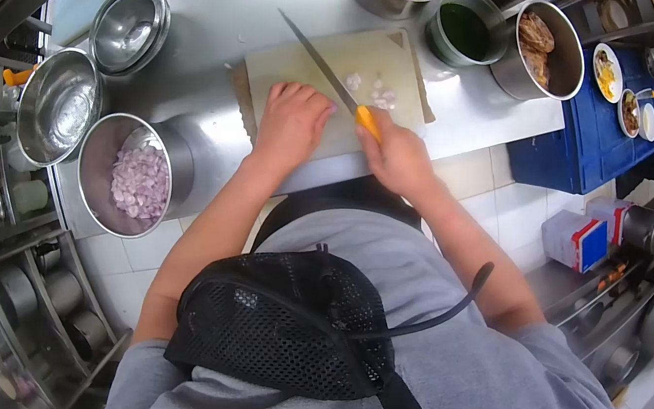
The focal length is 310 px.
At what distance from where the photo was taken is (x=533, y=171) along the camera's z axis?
1200mm

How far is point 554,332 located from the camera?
271 mm

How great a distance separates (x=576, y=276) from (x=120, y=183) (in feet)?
7.57

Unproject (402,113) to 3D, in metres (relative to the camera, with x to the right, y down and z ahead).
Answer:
(0.134, -0.158, 0.510)

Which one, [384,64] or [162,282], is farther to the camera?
[384,64]

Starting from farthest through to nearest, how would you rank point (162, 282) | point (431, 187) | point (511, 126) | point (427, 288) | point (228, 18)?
point (511, 126) → point (228, 18) → point (431, 187) → point (162, 282) → point (427, 288)

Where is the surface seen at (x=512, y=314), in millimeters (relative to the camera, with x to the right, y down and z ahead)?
(250, 156, 341)

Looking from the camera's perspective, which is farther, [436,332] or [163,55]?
[163,55]

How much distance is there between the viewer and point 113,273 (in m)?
1.35

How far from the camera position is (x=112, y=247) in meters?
1.33

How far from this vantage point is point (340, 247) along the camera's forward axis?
33.1 cm

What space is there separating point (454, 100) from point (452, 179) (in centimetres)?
109.1

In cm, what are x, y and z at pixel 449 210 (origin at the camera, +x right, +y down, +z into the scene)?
(16.6, 1.0, 39.3)

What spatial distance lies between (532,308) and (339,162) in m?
0.40

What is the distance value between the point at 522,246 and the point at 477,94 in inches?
59.08

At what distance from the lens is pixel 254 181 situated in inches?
15.64

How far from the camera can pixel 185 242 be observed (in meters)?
0.36

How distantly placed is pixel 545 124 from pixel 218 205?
0.68m

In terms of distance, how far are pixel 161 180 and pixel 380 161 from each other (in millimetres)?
380

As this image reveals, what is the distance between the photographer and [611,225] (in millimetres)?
1324

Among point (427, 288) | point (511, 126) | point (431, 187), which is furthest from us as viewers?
point (511, 126)

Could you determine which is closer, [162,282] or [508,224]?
[162,282]

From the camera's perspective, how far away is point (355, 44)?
0.48 meters
